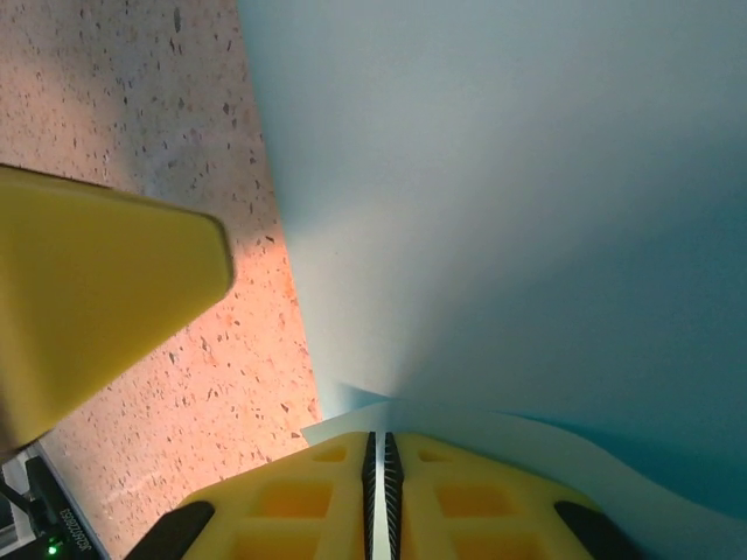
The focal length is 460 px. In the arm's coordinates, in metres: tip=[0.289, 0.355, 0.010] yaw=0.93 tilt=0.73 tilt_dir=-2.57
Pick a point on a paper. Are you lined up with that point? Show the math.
Paper: at (678, 530)
Spot straight below the gripper: (389, 448)
Gap right in the picture ~ 0.050 m
Gap up in the picture ~ 0.010 m (as if seen from straight overhead; perspective puts the point's pixel below the landing spot)
Picture right, in the arm's axes = (cos(yaw), sin(yaw)) = (cos(0.93), sin(0.93)) = (0.598, 0.802)
Picture up, in the arm's axes = (-sin(yaw), cos(yaw)) = (-0.802, 0.598)
Move = gap right * picture right + gap up * picture up = 0.050 * (0.598, 0.802) + 0.010 * (-0.802, 0.598) = (0.022, 0.046) m
Target = tip + move = (0.289, 0.355) + (0.022, 0.046) = (0.311, 0.401) m
Distance to move = sqrt(0.022**2 + 0.046**2) = 0.051 m
Lined up (within 0.02 m)? 0.051 >= 0.02, so no
